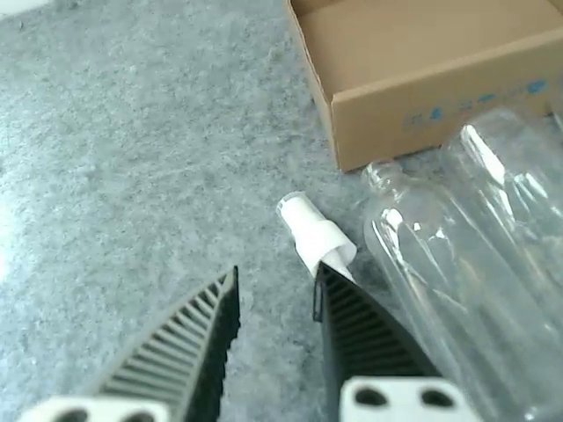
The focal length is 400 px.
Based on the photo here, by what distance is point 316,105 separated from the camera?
0.798 ft

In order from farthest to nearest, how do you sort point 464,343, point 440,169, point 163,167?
point 163,167 > point 440,169 > point 464,343

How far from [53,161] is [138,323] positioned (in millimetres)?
155

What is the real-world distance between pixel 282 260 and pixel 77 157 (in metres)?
0.179

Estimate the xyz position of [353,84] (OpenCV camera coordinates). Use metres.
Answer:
(0.045, -0.080, 0.247)

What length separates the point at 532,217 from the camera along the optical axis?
0.162 meters

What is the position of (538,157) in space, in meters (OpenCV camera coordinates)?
(0.111, -0.024, 0.171)

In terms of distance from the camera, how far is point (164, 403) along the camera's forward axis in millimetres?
77

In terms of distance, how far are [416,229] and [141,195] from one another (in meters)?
0.166

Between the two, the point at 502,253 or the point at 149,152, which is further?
the point at 149,152

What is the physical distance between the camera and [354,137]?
0.188m

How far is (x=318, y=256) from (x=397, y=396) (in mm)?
91

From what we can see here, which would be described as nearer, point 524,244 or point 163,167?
point 524,244

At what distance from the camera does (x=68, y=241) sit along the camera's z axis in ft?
0.817

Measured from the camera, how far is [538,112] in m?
0.196

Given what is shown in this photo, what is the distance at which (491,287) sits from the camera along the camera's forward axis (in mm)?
160

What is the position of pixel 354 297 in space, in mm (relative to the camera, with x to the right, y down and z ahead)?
(22, 25, 116)

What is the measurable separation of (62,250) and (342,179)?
0.176 meters

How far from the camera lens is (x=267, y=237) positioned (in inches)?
8.26

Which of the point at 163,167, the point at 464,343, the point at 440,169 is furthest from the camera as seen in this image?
the point at 163,167

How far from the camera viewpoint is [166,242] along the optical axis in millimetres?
228

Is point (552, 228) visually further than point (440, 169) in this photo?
No

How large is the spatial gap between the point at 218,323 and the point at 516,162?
0.479 feet
